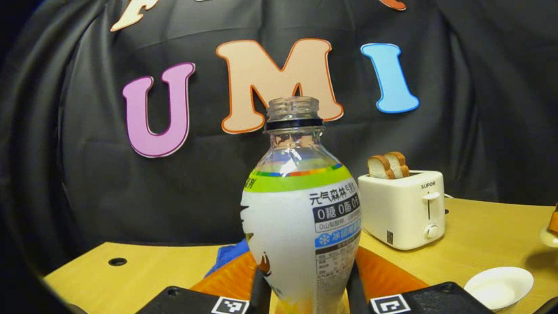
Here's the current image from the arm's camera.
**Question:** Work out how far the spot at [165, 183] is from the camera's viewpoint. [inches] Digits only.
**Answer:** 23.6

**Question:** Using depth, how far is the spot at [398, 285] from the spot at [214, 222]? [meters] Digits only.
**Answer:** 0.620

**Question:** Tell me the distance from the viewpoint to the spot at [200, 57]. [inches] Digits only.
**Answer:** 23.1

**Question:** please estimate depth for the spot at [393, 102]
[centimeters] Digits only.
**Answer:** 63.8

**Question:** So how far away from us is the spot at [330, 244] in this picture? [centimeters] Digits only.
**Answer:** 8.1

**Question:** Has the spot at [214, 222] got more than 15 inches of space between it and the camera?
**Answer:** yes

